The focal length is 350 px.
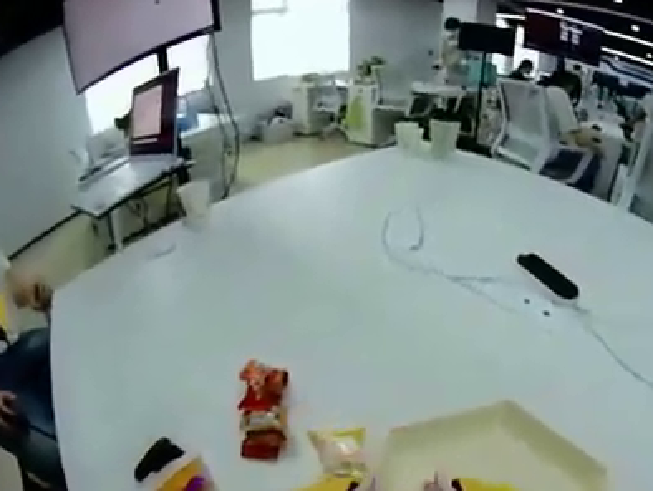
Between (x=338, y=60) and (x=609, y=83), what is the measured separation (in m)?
4.35

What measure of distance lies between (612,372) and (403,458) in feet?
0.89

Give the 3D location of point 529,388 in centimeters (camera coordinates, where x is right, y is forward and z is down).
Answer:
(20.5, 29.1, 14.3)

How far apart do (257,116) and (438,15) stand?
12.550 feet

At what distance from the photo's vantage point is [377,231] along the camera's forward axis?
60.7 centimetres

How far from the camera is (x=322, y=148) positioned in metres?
4.03

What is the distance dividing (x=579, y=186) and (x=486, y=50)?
2.19m

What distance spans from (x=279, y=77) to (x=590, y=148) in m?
4.22

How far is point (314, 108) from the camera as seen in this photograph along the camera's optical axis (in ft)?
14.63

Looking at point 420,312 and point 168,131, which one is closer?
point 420,312

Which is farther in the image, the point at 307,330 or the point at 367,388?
the point at 307,330

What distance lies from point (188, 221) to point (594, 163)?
2142 mm

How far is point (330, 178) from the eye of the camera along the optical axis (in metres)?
0.87

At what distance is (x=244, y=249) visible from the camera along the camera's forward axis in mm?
605

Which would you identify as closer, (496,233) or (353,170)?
(496,233)

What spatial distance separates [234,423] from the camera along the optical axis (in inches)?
12.15

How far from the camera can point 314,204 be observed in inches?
28.95

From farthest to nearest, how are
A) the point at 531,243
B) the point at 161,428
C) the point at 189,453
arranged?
the point at 531,243 → the point at 161,428 → the point at 189,453

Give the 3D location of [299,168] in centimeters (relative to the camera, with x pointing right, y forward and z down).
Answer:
(-28.9, 343.8, -76.7)

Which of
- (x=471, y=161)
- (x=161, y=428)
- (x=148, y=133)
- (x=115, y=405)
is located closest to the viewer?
(x=161, y=428)

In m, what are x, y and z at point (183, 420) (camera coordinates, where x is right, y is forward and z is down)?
(-0.161, 0.317, 0.171)

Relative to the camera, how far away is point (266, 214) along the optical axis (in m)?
0.72

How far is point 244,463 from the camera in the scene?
0.27 meters
